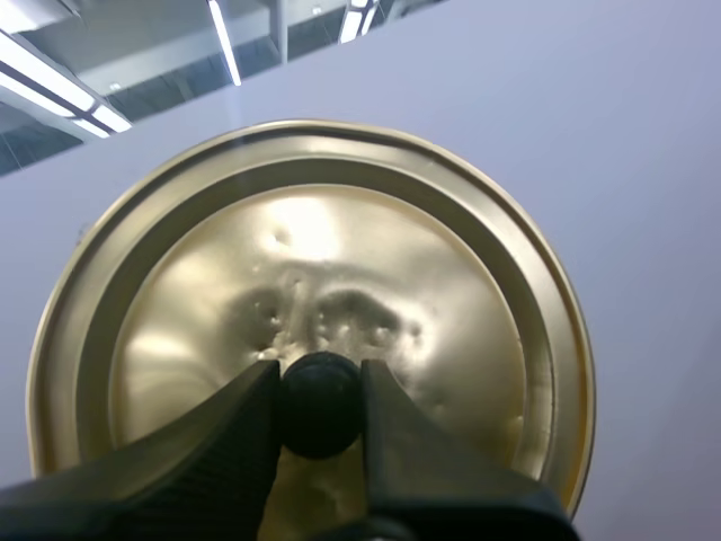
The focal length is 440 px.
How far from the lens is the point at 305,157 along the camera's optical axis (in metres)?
0.14

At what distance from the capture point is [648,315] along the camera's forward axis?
21.1cm

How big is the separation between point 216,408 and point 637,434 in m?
0.20

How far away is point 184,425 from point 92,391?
0.07m

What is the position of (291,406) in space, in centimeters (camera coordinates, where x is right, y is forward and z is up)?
(-2.0, 11.6, -3.6)

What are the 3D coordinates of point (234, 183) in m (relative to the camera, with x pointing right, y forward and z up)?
(-0.043, 0.140, 0.028)

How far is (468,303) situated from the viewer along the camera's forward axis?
0.14 meters

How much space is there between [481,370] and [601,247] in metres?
0.11

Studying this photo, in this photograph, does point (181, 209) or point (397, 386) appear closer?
point (397, 386)

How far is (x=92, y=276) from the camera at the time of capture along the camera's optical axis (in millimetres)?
134

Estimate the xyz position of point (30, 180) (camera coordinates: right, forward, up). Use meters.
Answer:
(-0.144, 0.185, 0.038)

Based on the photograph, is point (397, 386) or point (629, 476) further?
point (629, 476)

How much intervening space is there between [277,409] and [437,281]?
0.209ft

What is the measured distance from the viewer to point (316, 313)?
140 mm

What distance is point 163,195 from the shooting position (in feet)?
0.45

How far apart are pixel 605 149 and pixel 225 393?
21.2 centimetres

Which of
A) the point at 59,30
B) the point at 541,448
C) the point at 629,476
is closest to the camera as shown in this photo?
the point at 541,448

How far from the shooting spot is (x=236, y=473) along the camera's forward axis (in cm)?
8.8

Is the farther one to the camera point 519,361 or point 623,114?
point 623,114

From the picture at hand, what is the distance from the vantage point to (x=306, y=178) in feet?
0.47

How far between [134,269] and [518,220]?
0.12 meters

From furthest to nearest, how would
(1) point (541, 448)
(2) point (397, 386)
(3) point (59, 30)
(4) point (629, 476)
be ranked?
(3) point (59, 30) → (4) point (629, 476) → (1) point (541, 448) → (2) point (397, 386)

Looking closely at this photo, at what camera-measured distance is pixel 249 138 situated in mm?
138
